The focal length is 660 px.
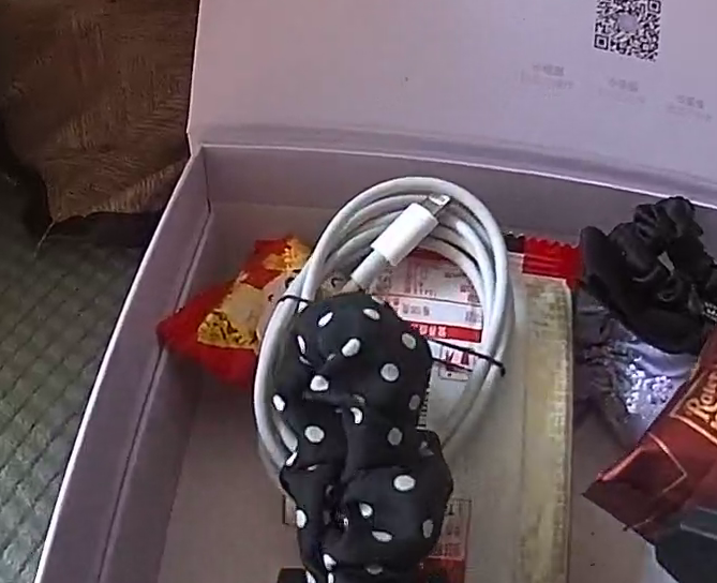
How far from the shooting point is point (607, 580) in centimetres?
13.2

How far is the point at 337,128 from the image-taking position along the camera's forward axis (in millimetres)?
183

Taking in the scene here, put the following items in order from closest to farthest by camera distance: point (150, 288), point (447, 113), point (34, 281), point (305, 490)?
point (305, 490), point (150, 288), point (447, 113), point (34, 281)

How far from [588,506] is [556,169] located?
0.09 meters

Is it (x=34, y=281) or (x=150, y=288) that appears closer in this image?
(x=150, y=288)

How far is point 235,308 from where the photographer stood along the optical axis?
0.554 ft

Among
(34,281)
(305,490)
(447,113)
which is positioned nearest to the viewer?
(305,490)

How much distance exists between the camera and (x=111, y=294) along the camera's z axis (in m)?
0.23

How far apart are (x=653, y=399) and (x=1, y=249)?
0.780 ft

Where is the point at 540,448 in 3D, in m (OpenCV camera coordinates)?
(0.043, 0.036, 0.147)

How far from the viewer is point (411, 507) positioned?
10.9 cm

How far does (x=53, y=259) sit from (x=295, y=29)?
0.425ft

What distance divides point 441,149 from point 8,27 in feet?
0.47

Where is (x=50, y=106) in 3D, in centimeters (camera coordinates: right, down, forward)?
(-10.6, -6.8, 20.8)

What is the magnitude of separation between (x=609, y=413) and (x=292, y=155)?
11.3 centimetres

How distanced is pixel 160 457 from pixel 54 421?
5.8cm

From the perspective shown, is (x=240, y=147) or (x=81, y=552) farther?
(x=240, y=147)

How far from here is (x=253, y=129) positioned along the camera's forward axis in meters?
0.18

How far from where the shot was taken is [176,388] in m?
0.17

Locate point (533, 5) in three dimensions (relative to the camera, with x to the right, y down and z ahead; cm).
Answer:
(4.9, -8.3, 17.2)

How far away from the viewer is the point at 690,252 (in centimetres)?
17.1

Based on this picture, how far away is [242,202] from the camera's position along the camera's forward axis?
0.20 meters
